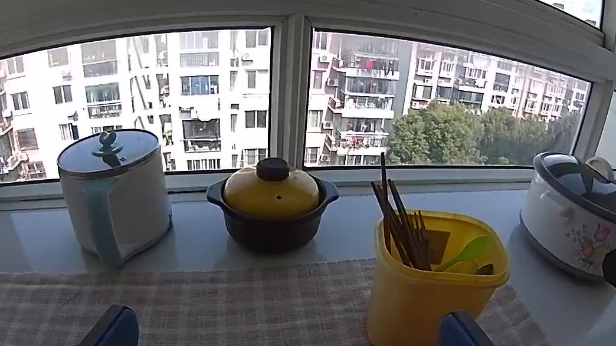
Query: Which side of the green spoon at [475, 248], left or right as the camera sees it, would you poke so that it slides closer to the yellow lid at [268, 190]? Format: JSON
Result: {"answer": "right"}
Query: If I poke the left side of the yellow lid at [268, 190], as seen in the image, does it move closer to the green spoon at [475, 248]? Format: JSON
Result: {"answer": "yes"}
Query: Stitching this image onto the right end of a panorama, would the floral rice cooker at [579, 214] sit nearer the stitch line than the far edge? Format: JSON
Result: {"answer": "no"}
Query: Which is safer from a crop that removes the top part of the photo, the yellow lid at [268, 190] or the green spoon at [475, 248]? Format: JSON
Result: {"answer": "the green spoon"}
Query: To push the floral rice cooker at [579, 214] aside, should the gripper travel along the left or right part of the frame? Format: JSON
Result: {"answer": "right"}
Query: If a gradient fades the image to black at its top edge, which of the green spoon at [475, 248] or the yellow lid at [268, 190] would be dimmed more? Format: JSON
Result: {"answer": "the yellow lid"}
